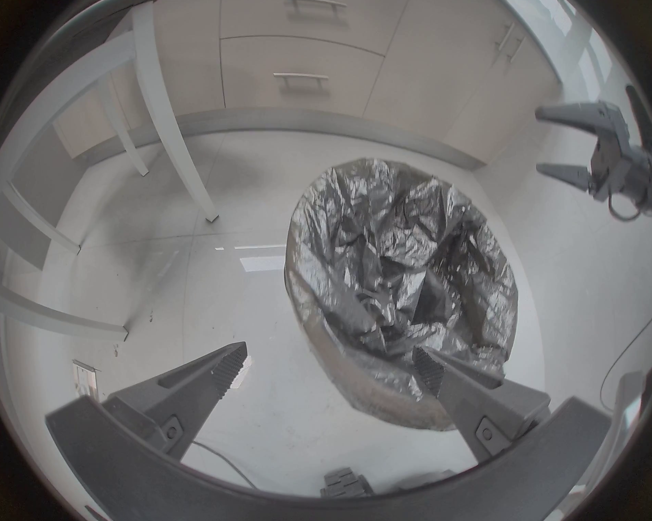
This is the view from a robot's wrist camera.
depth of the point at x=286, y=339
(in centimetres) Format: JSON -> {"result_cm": 30.1}
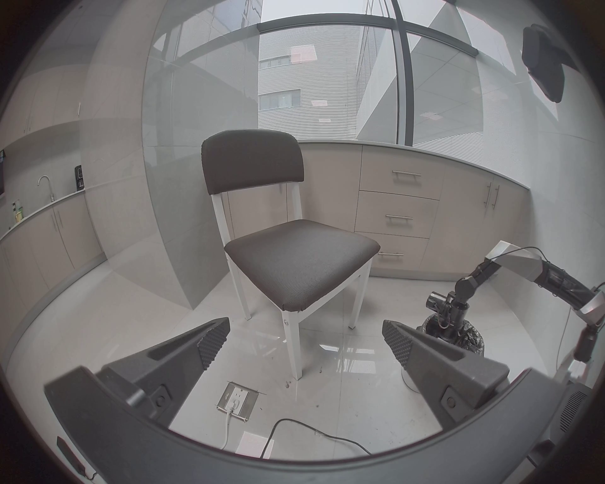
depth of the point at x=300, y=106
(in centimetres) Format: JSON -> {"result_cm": 110.2}
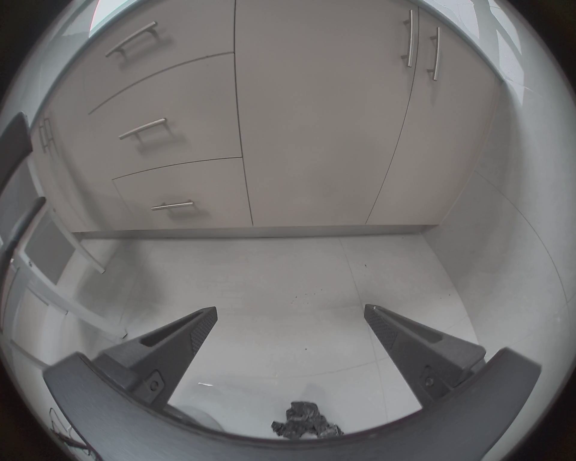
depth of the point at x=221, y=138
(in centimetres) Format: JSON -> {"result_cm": 29.5}
